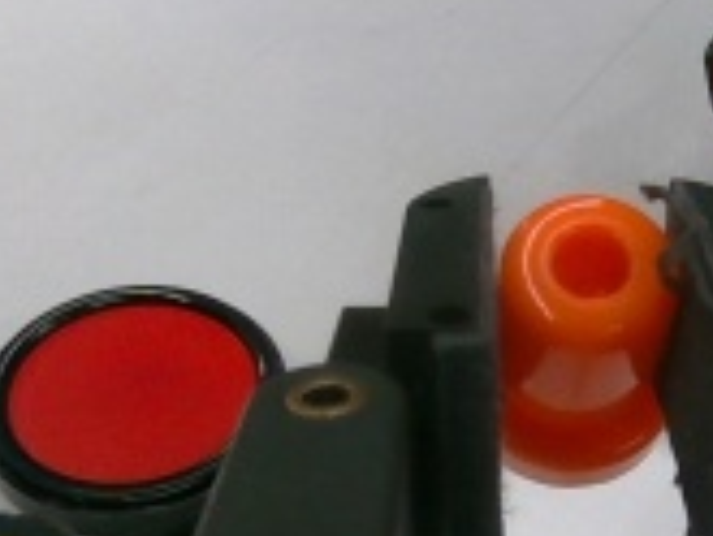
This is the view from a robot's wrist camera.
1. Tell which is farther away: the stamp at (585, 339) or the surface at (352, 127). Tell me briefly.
My answer is the surface at (352, 127).
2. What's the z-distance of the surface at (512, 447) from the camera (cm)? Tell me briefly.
About 10.3 cm.
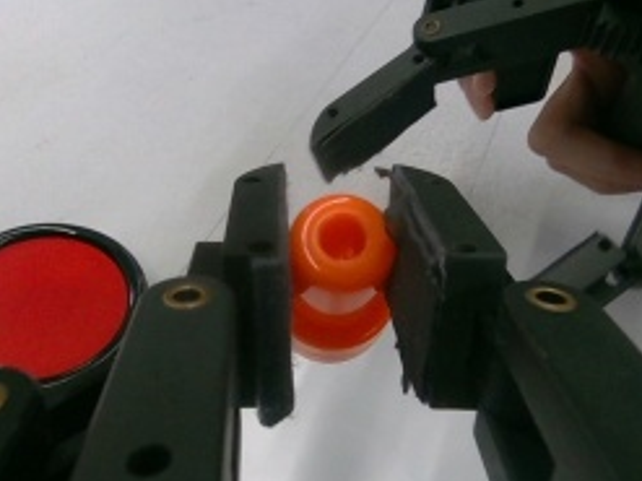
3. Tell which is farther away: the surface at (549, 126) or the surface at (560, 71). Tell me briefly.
My answer is the surface at (560, 71).
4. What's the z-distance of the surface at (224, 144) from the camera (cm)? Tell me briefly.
About 26.4 cm.
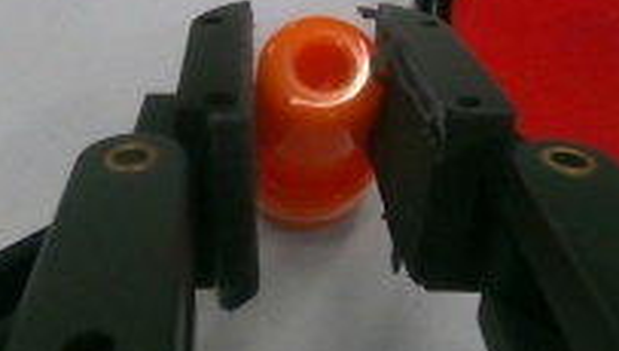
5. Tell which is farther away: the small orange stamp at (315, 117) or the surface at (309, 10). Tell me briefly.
My answer is the surface at (309, 10).
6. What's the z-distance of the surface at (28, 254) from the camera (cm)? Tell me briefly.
About 7.5 cm.
